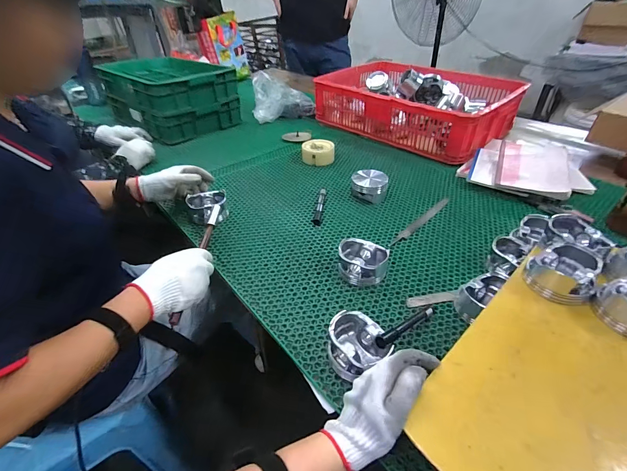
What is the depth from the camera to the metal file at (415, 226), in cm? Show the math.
Opposite edges: (389, 246), (448, 199)
Actual size across the line of sight ≈ 16.9 cm
Size in the image = √((448 − 389)² + (246 − 199)²) = 75 px
Focal length ≈ 310 px
Depth = focal length × actual size / size in the image = 310 × 16.9 / 75 = 69.9 cm
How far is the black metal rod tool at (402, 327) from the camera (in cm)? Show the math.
Opposite edges: (376, 345), (434, 311)
Actual size across the line of sight ≈ 9.7 cm
Size in the image = √((434 − 376)² + (345 − 311)²) = 67 px
Depth = focal length × actual size / size in the image = 310 × 9.7 / 67 = 44.9 cm
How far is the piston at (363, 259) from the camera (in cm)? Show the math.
Opposite edges: (338, 262), (388, 262)
Actual size across the line of sight ≈ 9.1 cm
Size in the image = 388 − 338 = 50 px
Depth = focal length × actual size / size in the image = 310 × 9.1 / 50 = 56.4 cm
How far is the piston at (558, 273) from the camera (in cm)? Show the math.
Opposite edges: (522, 273), (599, 273)
Actual size across the line of sight ≈ 11.2 cm
Size in the image = 599 − 522 = 77 px
Depth = focal length × actual size / size in the image = 310 × 11.2 / 77 = 45.1 cm
